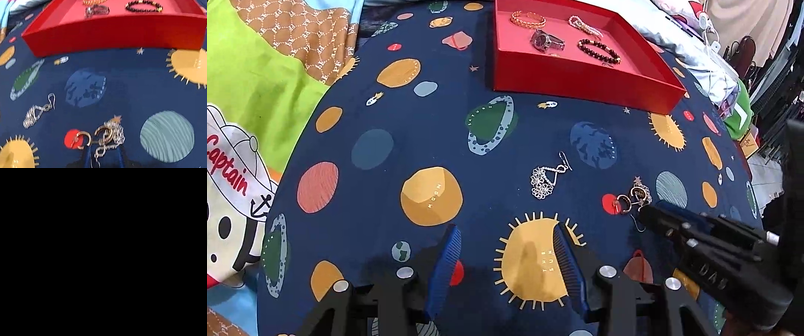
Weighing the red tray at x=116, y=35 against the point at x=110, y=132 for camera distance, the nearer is the point at x=110, y=132.
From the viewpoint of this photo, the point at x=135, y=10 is 0.253 m away.
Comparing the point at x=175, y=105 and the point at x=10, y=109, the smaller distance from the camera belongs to the point at x=175, y=105.
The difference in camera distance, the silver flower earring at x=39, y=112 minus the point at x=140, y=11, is -0.081 m.
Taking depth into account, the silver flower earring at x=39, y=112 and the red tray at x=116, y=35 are 0.128 m apart.
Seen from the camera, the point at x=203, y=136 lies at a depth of 0.112 m.
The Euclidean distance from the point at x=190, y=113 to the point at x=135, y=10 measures 0.201 m.
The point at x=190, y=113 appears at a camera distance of 0.129 m.
